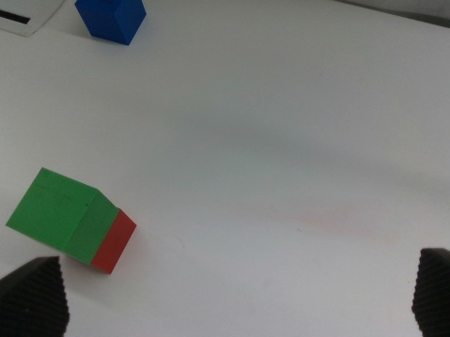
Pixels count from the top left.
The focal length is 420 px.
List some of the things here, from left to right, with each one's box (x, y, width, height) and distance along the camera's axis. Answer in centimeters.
- green block: [7, 168, 111, 96], 30.5 cm
- red block: [91, 209, 45, 65], 37.2 cm

